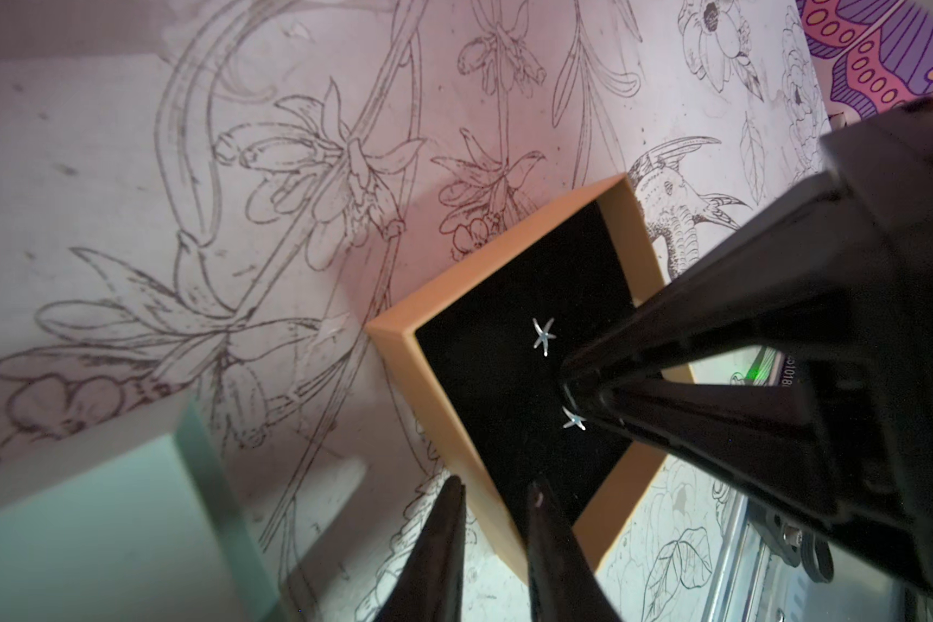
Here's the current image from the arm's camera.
> In the wrist view, how should the gripper be shifted to sit in line with the box at (570, 267)?
Right 2.6cm, then up 3.7cm
> What advance is still needed to bring the fingertips level with the box at (570, 267)?
5.5cm
